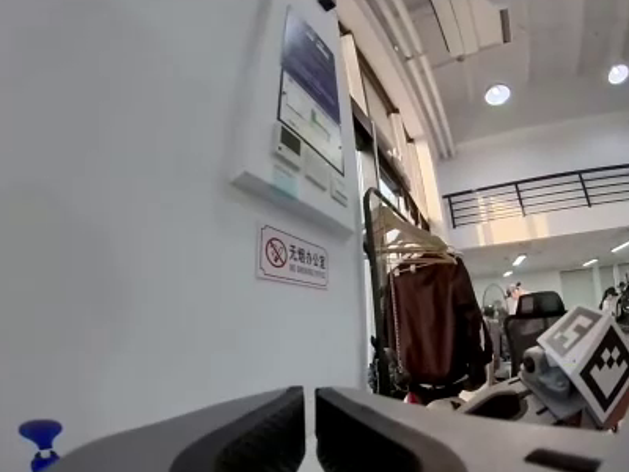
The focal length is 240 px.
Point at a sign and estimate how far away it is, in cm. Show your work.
Location: (291, 260)
Opposite edges: (289, 281), (297, 238)
Size in pixels = √((297 - 289)² + (281 - 238)²) = 44 px
Actual size ≈ 10.7 cm
Depth = focal length · actual size / size in pixels = 240 · 10.7 / 44 = 58.4 cm
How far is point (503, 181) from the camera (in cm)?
407.2
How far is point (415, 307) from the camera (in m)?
1.257
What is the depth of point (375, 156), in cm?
186.3
